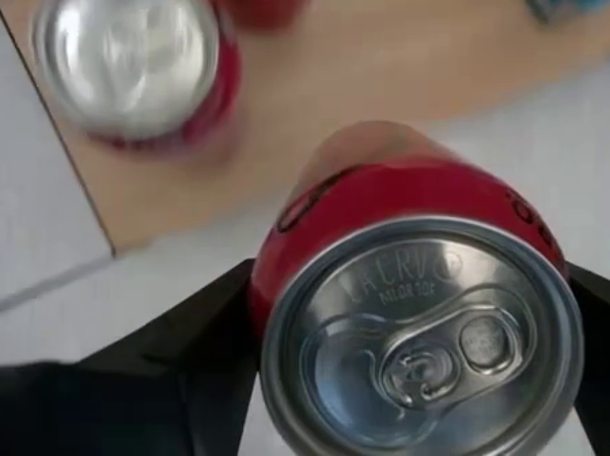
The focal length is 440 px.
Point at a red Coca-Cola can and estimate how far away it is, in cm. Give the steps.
Location: (415, 312)
Opposite edges: (250, 288), (568, 288)
Size in the image = 568 − 250 = 318 px
Actual size ≈ 5.7 cm
Distance = focal length × actual size / size in the image = 440 × 5.7 / 318 = 7.9 cm
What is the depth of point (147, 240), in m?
0.258
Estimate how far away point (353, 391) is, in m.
0.077
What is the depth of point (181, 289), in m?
0.299
